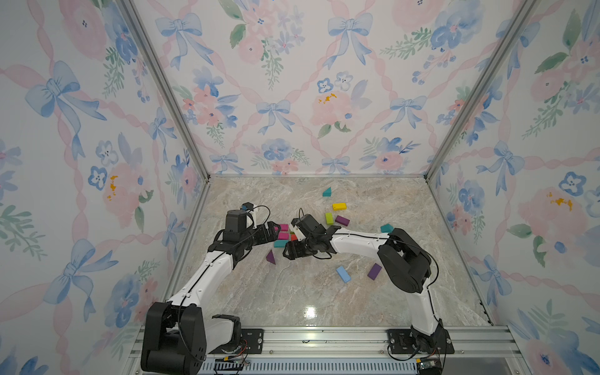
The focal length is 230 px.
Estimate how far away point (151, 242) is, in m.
0.83
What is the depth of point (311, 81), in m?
0.90
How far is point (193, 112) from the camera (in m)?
0.99
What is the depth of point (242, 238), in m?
0.71
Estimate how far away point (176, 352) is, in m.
0.41
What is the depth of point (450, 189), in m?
1.10
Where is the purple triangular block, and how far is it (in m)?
(270, 257), 0.926 m
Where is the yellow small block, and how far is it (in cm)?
(336, 207), 110.1 cm
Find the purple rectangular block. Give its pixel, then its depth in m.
(374, 272), 0.904 m
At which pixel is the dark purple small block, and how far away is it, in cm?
(345, 221), 105.7 cm
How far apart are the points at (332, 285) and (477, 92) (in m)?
0.92
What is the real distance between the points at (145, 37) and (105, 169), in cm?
46.7
